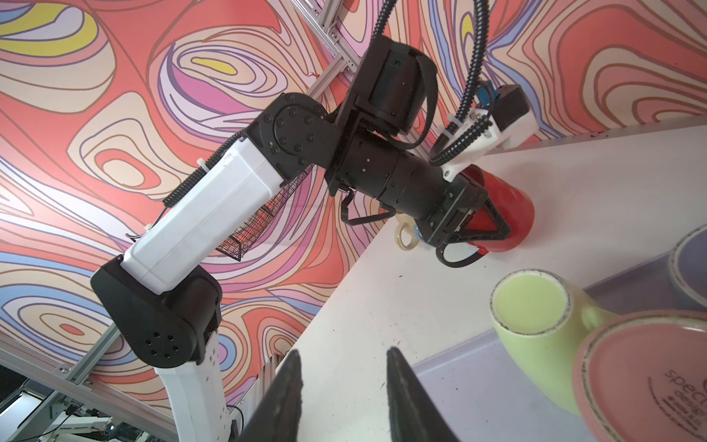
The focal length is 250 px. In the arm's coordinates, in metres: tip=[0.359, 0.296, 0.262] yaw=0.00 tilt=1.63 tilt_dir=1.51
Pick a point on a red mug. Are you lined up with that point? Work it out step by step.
Red mug: pixel (509, 201)
Going straight down, the gripper lands: below the picture
Error right in the picture ≈ 0.140 m
Error up in the picture ≈ 0.199 m
Picture right, in the arm's axes = (cos(yaw), sin(yaw)) = (cos(0.00), sin(0.00)) = (1.000, 0.000)
Picture up, in the arm's axes = (-sin(yaw), cos(yaw)) = (0.000, 1.000)
Move = error right × picture right + error up × picture up = 0.140 × (1.000, 0.000) + 0.199 × (0.000, 1.000) = (0.140, 0.199) m
Target = tip + move = (0.359, 0.296) + (0.140, 0.199) = (0.499, 0.495) m
Length of the move = √(0.140² + 0.199²) = 0.243 m
Lined up (within 0.02 m)? 0.243 ≥ 0.02, so no
